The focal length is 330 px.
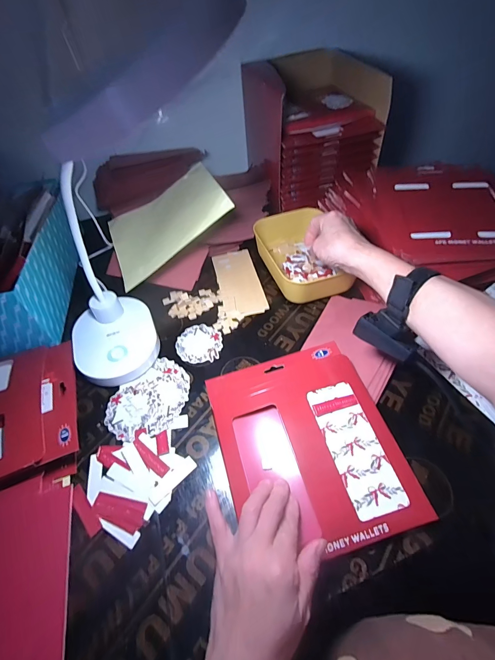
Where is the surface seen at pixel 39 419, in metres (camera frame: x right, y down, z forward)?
(-0.245, 0.106, 0.386)

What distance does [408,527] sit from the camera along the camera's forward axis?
32.6 cm

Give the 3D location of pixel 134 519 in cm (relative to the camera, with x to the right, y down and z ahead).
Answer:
(-12.1, 20.1, 34.8)

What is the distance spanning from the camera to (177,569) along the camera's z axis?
0.321 meters

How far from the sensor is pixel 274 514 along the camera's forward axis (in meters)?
0.313

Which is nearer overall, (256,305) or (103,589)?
(103,589)

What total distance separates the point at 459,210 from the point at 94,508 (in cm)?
67.9

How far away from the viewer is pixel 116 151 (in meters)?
0.708

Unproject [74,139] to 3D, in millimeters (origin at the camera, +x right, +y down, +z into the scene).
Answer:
(-346, -380, 654)

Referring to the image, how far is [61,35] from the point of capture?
0.556m

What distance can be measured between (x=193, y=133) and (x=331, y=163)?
1.110ft

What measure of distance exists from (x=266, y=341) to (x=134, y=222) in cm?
35.8

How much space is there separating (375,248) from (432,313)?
113 mm

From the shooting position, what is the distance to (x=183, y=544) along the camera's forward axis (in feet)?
1.097

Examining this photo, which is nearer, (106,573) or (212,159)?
(106,573)

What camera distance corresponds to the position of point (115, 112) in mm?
669

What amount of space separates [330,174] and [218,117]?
1.019 feet

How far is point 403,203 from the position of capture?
1.830 feet

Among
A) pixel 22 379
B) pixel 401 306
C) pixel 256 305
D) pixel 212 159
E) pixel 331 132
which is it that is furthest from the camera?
pixel 212 159

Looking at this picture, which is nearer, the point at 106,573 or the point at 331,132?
the point at 106,573

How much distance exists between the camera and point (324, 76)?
0.714m

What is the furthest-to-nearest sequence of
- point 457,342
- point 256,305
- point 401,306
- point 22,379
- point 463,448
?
point 256,305, point 22,379, point 463,448, point 401,306, point 457,342

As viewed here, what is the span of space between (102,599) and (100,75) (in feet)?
2.663
